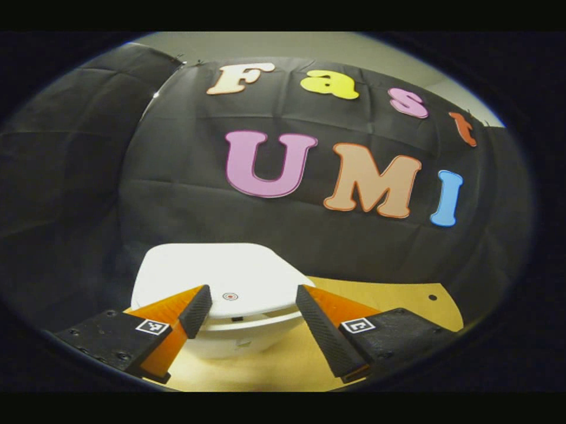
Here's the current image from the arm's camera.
The camera sees the white garbage bin at (229, 306) at a depth of 15.4 centimetres.
Between point (126, 315) and point (142, 123), the object deeper in the scene is point (142, 123).
Going straight from the white garbage bin at (229, 306) to point (126, 315) covers 10.8 centimetres.
As the crow flies, point (288, 132) to point (372, 123) is 31.3 centimetres.
Along the camera's viewing axis, point (288, 132) is 58.2 centimetres out.
